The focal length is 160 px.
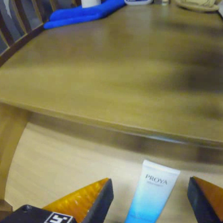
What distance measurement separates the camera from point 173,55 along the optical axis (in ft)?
0.395

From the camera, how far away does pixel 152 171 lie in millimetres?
173

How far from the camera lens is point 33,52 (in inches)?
8.05

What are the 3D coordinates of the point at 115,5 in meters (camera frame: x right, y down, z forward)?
(-0.013, -0.247, 0.248)

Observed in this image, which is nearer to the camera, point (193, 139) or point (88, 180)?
point (193, 139)

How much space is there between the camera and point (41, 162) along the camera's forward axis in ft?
0.740

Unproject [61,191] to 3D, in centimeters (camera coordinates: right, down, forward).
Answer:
(-8.2, 12.8, 19.1)

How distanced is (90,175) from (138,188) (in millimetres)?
69

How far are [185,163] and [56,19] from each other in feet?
1.200

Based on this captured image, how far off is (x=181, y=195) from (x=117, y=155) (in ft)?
0.335

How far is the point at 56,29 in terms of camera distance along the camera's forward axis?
24.9 centimetres

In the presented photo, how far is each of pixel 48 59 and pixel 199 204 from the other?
22.5cm

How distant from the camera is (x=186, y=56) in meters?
0.117

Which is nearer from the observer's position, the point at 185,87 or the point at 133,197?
the point at 185,87

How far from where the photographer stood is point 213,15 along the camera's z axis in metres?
0.187

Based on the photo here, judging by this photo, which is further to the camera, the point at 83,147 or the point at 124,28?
the point at 83,147

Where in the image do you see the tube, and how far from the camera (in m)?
(149,202), 0.151 m

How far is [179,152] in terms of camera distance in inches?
7.00

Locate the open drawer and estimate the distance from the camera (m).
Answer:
(42,161), 0.227 m
